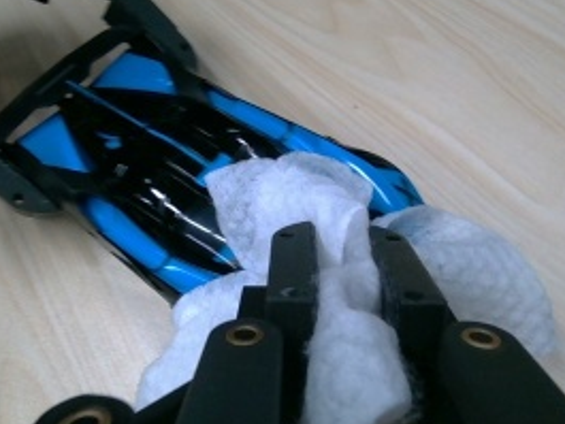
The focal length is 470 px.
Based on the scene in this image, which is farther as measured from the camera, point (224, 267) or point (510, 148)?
point (510, 148)

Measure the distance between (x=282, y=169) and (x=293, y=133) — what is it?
0.037 m

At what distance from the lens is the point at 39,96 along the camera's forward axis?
0.161 m

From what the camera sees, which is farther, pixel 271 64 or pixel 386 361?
pixel 271 64

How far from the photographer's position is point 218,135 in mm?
146

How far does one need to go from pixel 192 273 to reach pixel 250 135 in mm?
53

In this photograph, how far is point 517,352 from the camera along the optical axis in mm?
62

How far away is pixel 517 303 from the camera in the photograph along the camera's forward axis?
91mm

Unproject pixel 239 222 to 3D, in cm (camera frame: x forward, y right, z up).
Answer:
(10.9, -1.0, -0.3)

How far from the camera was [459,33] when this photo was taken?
188mm

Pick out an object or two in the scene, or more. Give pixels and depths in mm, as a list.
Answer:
- crumpled white wipe (297,197): 99 mm
- car (148,152): 147 mm

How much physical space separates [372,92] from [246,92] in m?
0.051

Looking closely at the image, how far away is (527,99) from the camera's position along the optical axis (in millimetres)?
163

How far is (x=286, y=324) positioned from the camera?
0.072 meters

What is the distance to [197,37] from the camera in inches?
8.60

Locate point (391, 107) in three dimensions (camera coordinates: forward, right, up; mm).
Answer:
(173, 40, 39)

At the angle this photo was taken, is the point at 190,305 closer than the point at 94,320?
Yes

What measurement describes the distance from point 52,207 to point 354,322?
0.382 feet
